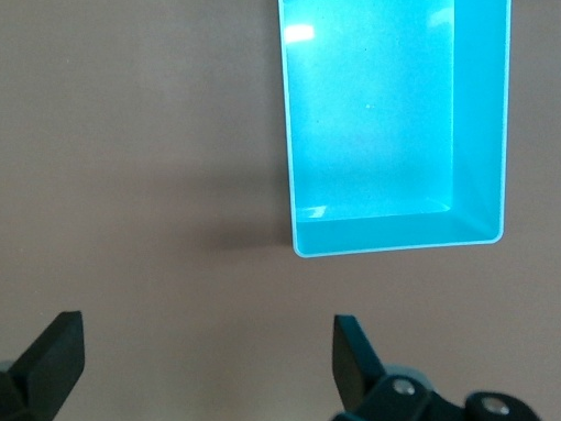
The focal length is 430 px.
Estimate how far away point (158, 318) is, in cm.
60.3
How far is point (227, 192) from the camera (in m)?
0.572
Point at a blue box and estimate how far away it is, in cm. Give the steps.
Pixel: (480, 92)
Edge pixels: (285, 108), (507, 94)
Apparent span = √((507 - 285)² + (108 - 94)²) = 222 px
Actual span ≈ 25.1 cm
Distance from the camera = focal length × actual span / apparent span = 430 × 25.1 / 222 = 48.6 cm
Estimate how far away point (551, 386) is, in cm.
61.7
